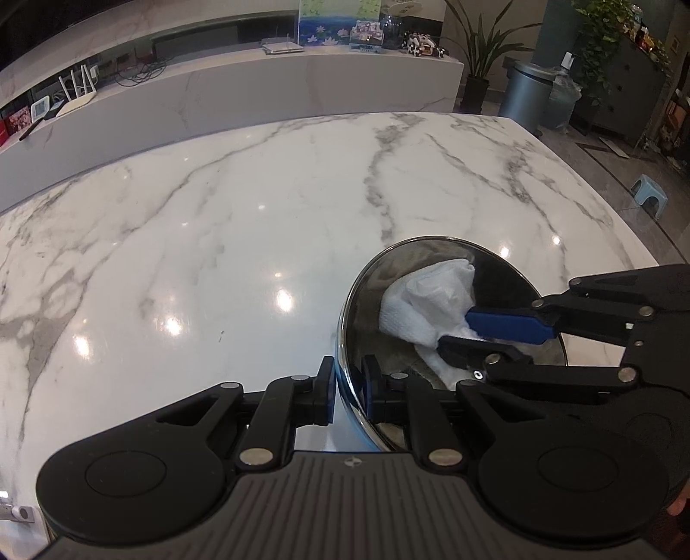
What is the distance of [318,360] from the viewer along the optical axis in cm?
20.8

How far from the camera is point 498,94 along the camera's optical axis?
1.608 m

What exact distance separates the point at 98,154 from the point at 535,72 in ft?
6.863

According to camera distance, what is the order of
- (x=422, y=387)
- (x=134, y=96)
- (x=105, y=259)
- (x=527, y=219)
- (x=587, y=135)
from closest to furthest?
1. (x=422, y=387)
2. (x=105, y=259)
3. (x=527, y=219)
4. (x=134, y=96)
5. (x=587, y=135)

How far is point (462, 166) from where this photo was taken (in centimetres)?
37.7

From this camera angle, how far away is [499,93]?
5.294 ft

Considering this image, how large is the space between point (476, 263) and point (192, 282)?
0.683 feet

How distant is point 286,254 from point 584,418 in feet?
0.768

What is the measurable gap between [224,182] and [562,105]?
6.842 ft

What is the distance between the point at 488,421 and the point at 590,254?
352 mm

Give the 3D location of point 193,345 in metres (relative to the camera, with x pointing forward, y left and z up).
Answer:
(0.204, 0.110, -0.041)

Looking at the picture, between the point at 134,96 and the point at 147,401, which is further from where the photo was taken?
the point at 134,96

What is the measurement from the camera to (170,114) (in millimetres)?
1004

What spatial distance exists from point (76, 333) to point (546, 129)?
2.266 metres

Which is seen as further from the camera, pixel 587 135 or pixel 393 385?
pixel 587 135

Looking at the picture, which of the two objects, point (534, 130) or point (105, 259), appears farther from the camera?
point (534, 130)

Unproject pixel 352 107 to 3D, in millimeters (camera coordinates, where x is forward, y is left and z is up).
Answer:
(1277, -6, 800)

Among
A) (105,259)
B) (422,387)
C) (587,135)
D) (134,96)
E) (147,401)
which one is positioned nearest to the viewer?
(422,387)

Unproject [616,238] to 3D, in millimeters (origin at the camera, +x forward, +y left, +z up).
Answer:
(337, -376, 70)

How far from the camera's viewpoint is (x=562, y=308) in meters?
0.133

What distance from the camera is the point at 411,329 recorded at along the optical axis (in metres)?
0.176

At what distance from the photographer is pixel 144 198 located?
29.4 centimetres

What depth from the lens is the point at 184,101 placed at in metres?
0.991
